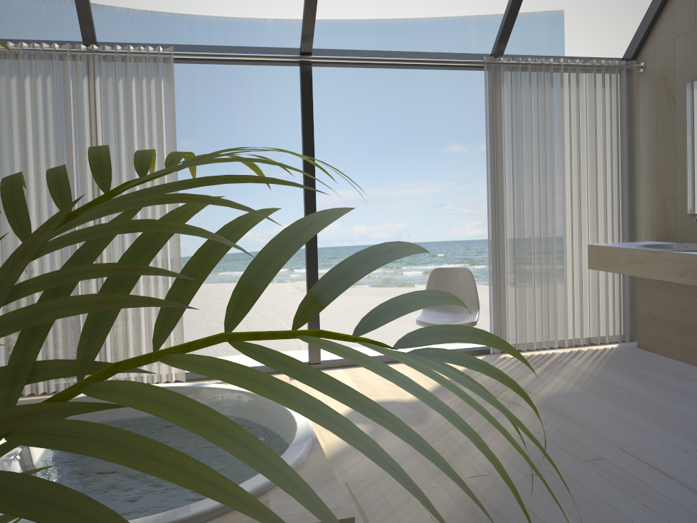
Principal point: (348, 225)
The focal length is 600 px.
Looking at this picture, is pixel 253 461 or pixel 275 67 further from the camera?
pixel 275 67

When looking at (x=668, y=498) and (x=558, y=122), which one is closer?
(x=668, y=498)

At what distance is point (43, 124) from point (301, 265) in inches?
430

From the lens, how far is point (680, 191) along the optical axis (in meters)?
4.13

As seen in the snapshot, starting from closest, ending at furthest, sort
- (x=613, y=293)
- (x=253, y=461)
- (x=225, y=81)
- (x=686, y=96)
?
(x=253, y=461)
(x=686, y=96)
(x=613, y=293)
(x=225, y=81)

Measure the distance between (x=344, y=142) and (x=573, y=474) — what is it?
489 inches

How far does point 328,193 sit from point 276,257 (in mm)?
14045

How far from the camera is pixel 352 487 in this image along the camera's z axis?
2.35m

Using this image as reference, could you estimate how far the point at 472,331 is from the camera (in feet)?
1.48

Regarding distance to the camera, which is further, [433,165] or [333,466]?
[433,165]

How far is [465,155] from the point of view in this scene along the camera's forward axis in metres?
14.4

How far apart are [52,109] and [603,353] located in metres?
3.97

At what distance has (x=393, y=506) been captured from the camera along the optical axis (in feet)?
7.19

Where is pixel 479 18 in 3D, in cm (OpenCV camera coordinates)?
(311, -490, 1429)

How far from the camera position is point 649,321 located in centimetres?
428

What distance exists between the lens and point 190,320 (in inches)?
542

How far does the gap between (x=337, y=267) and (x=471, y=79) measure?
1468 cm

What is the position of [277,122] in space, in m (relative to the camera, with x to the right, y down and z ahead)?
(-1.68, -2.43, 14.20)

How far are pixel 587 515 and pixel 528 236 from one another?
243cm

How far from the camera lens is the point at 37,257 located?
1.22ft

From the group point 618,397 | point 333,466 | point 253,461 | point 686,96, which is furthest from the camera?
point 686,96

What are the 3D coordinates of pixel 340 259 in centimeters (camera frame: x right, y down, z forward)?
(-19, 83, 1448)

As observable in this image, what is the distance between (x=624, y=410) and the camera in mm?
3107
